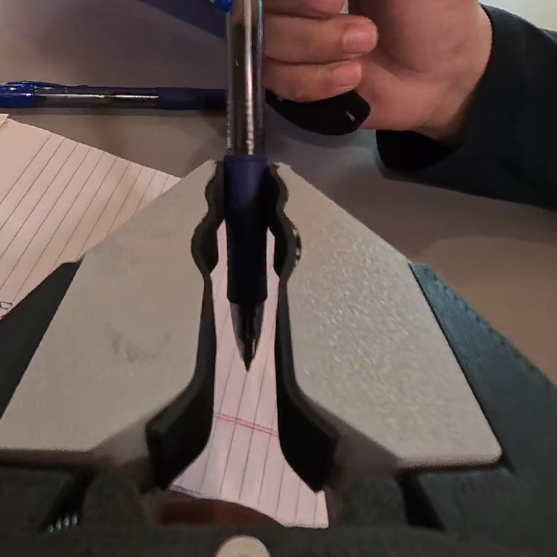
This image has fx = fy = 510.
Need depth of point [124, 541] from the camera.
55 mm
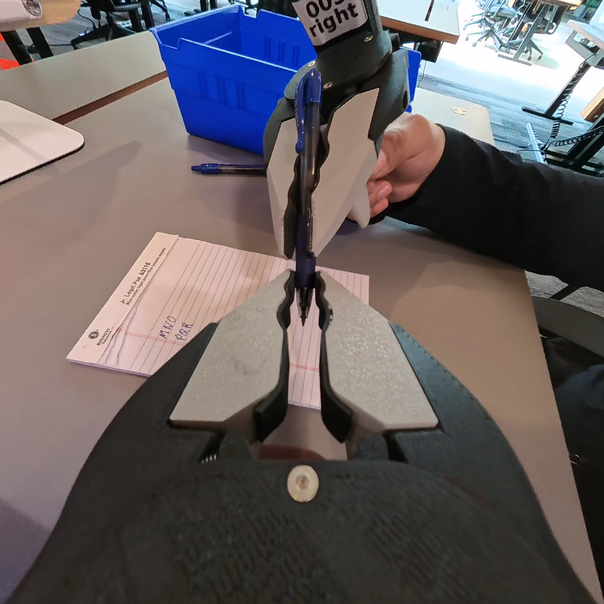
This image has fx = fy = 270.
Need depth of point [369, 64] from the camera.
152 mm
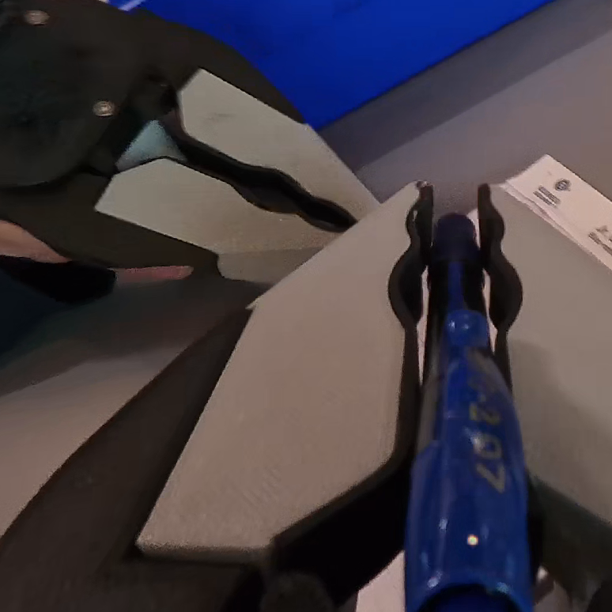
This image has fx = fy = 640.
Need depth of point [334, 533] from the camera.
70 mm
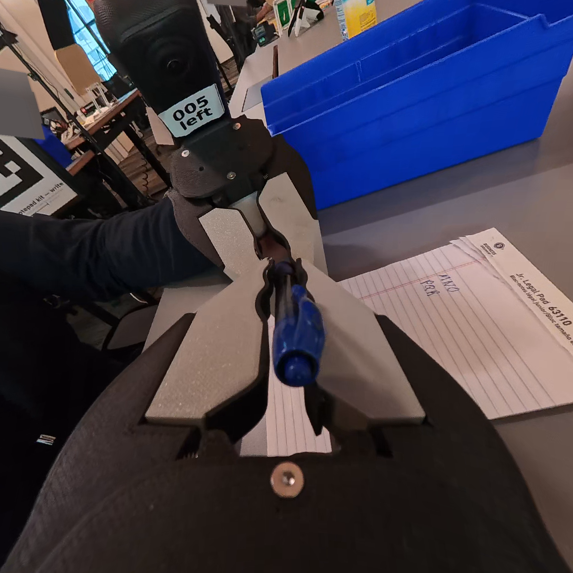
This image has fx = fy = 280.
Need depth of point [99, 195] from the camera.
1970 mm
